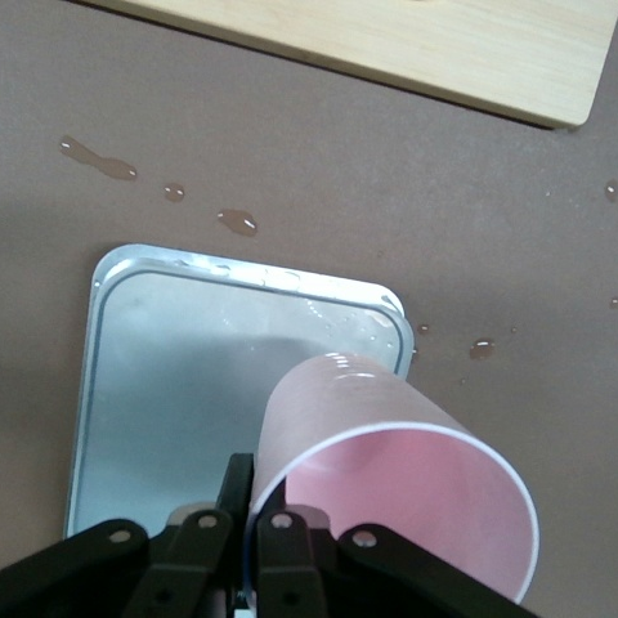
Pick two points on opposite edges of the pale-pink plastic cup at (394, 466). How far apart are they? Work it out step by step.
Actual size ≈ 8.6 cm
Edges: (261, 428), (533, 506)
Apparent size = sqrt((533 - 261)^2 + (506 - 428)^2) = 283 px
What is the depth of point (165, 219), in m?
0.235
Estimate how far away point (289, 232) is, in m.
0.246
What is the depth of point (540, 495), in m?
0.311
